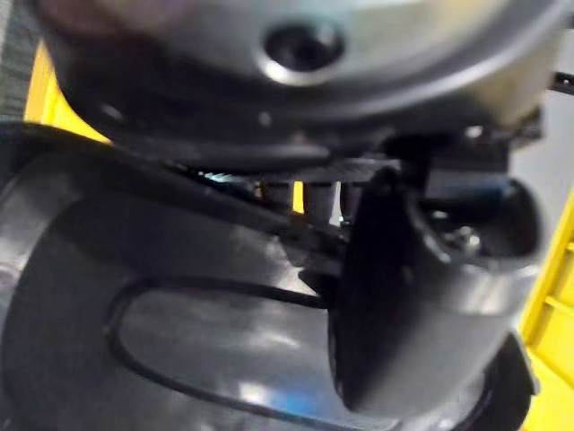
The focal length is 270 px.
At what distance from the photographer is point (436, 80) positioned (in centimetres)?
4.2

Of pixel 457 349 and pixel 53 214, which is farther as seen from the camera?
pixel 53 214

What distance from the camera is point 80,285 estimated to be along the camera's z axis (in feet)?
0.302

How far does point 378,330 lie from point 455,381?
2.3 centimetres

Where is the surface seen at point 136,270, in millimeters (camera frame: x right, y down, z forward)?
(-57, 15, 95)

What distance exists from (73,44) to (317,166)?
4.9cm

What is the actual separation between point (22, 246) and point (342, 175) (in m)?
0.101

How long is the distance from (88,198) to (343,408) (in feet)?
0.410

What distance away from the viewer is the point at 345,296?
75mm

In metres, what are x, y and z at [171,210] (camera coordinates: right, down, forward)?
(-0.043, -0.006, 0.091)

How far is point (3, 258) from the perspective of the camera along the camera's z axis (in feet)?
0.263

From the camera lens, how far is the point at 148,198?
8.9 centimetres

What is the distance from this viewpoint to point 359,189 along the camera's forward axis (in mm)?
104

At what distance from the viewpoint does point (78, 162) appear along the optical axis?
3.34 inches

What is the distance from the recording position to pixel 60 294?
90 millimetres

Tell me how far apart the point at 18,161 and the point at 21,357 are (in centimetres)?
6.3

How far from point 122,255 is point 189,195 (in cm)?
3.3

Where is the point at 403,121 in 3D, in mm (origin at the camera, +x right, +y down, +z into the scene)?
(18, -19, 48)

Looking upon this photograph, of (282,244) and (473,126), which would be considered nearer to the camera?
(473,126)

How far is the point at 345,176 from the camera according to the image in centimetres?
7.2
